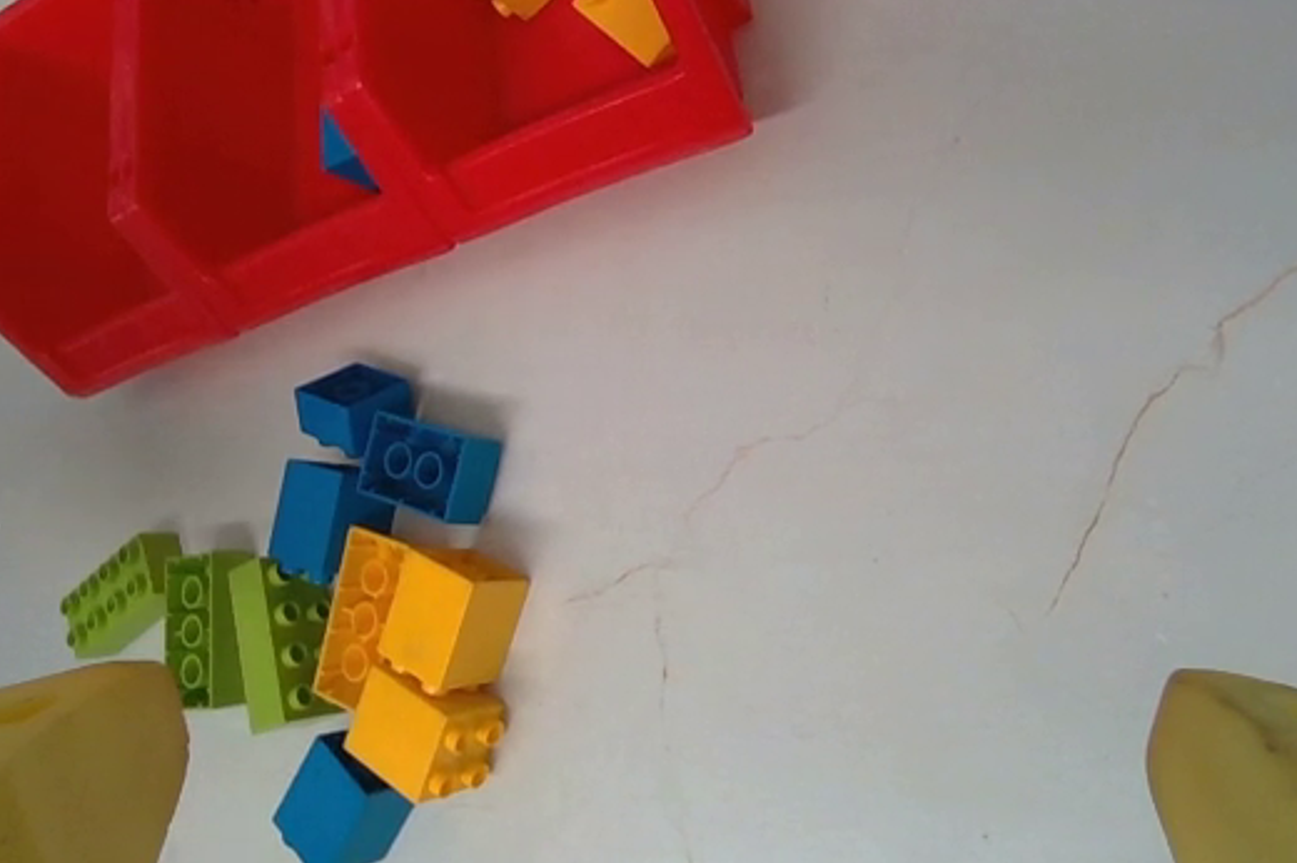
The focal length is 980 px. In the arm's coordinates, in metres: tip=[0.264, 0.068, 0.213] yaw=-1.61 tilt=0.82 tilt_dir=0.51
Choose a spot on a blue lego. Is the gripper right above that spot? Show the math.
Blue lego: pixel (340, 819)
Going straight down, the gripper lands at: (1029, 622)
Gap right in the image ≈ -0.224 m
Gap up in the image ≈ -0.071 m
Image right, in the arm's axes = (cos(yaw), sin(yaw)) = (cos(-1.61), sin(-1.61)) = (-0.039, -0.999)
Image up, in the arm's axes = (-sin(yaw), cos(yaw)) = (0.999, -0.039)
Move = gap right × image right + gap up × image up = -0.224 × (-0.039, -0.999) + (-0.071) × (0.999, -0.039) = (-0.062, 0.227) m
New position = tip + move = (0.264, 0.068) + (-0.062, 0.227) = (0.202, 0.295) m
Distance to move = √((-0.062)² + 0.227²) = 0.235 m
Lined up (within 0.02 m)? 0.235 ≥ 0.02, so no
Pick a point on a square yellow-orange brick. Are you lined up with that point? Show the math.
Square yellow-orange brick: pixel (455, 602)
Going straight down, the gripper lands at: (1029, 622)
Gap right in the image ≈ -0.175 m
Gap up in the image ≈ 0.003 m
Image right, in the arm's axes = (cos(yaw), sin(yaw)) = (cos(-1.61), sin(-1.61)) = (-0.039, -0.999)
Image up, in the arm's axes = (-sin(yaw), cos(yaw)) = (0.999, -0.039)
Move = gap right × image right + gap up × image up = -0.175 × (-0.039, -0.999) + 0.003 × (0.999, -0.039) = (0.010, 0.175) m
New position = tip + move = (0.264, 0.068) + (0.010, 0.175) = (0.274, 0.243) m
Distance to move = √(0.010² + 0.175²) = 0.175 m
Lined up (within 0.02 m)? 0.175 ≥ 0.02, so no
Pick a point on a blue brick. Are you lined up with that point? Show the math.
Blue brick: pixel (323, 502)
Going straight down, the gripper lands at: (1029, 622)
Gap right in the image ≈ -0.242 m
Gap up in the image ≈ 0.038 m
Image right, in the arm's axes = (cos(yaw), sin(yaw)) = (cos(-1.61), sin(-1.61)) = (-0.039, -0.999)
Image up, in the arm's axes = (-sin(yaw), cos(yaw)) = (0.999, -0.039)
Move = gap right × image right + gap up × image up = -0.242 × (-0.039, -0.999) + 0.038 × (0.999, -0.039) = (0.047, 0.240) m
New position = tip + move = (0.264, 0.068) + (0.047, 0.240) = (0.311, 0.308) m
Distance to move = √(0.047² + 0.240²) = 0.245 m
Lined up (within 0.02 m)? 0.245 ≥ 0.02, so no
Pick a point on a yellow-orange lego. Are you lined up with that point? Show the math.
Yellow-orange lego: pixel (427, 744)
Going straight down, the gripper lands at: (1029, 622)
Gap right in the image ≈ -0.185 m
Gap up in the image ≈ -0.042 m
Image right, in the arm's axes = (cos(yaw), sin(yaw)) = (cos(-1.61), sin(-1.61)) = (-0.039, -0.999)
Image up, in the arm's axes = (-sin(yaw), cos(yaw)) = (0.999, -0.039)
Move = gap right × image right + gap up × image up = -0.185 × (-0.039, -0.999) + (-0.042) × (0.999, -0.039) = (-0.035, 0.186) m
New position = tip + move = (0.264, 0.068) + (-0.035, 0.186) = (0.229, 0.254) m
Distance to move = √((-0.035)² + 0.186²) = 0.189 m
Lined up (within 0.02 m)? 0.189 ≥ 0.02, so no
